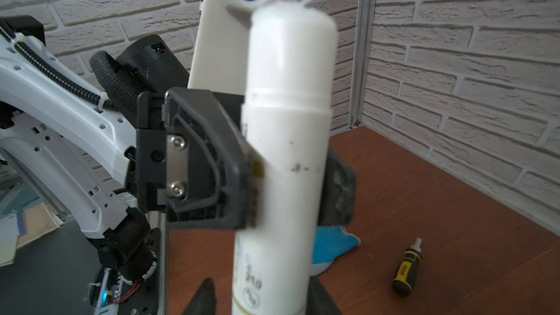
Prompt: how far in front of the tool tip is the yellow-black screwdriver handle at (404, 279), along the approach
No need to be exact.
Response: Around 0.17 m forward.

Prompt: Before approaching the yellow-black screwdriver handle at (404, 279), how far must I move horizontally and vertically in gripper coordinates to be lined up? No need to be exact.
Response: It's 0.24 m right and 0.23 m down.

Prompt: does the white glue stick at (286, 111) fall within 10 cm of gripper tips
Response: yes

